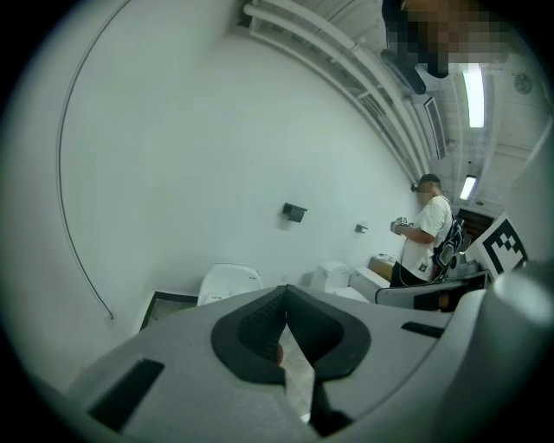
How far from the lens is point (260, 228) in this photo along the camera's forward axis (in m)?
1.09

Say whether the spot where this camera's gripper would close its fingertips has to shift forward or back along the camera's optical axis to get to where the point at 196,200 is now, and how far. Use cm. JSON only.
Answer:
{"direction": "forward", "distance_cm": 72.6}

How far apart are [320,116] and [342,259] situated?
1.73m

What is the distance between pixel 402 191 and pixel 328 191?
2.14 m

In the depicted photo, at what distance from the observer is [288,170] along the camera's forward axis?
105.8 centimetres

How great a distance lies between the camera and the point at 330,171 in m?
1.23

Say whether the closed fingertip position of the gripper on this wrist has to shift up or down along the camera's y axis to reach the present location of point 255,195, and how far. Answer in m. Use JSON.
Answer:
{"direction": "up", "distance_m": 0.262}

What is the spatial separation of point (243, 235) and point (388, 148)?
240.9cm

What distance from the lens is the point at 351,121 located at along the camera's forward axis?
3.890 ft

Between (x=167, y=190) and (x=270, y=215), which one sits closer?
(x=167, y=190)

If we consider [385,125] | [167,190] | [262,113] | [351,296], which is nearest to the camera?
[167,190]

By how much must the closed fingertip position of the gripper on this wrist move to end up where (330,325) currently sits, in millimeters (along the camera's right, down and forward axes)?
(18, 2, -53)

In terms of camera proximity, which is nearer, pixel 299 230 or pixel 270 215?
pixel 270 215

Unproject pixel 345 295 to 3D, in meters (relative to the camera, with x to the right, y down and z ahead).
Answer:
(0.600, 0.687, 1.070)

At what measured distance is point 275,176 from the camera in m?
1.03

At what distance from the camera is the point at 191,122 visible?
0.66 metres

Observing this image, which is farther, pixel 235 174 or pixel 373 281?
pixel 373 281

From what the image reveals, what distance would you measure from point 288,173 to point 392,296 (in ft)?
3.51

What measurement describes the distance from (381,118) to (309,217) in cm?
167.3

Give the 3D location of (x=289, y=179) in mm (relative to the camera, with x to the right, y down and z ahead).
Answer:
(65, -365, 1083)

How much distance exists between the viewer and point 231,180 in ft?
2.96

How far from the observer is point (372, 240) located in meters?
1.93

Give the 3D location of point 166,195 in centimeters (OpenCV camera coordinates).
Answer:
(-80.3, -18.5, 73.5)

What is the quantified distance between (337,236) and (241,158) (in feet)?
4.32

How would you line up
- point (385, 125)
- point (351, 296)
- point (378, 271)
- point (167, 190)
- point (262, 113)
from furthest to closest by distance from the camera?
point (378, 271) > point (385, 125) > point (351, 296) > point (262, 113) > point (167, 190)

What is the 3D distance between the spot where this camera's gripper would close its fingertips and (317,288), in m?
1.30

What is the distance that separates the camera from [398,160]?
1.73 metres
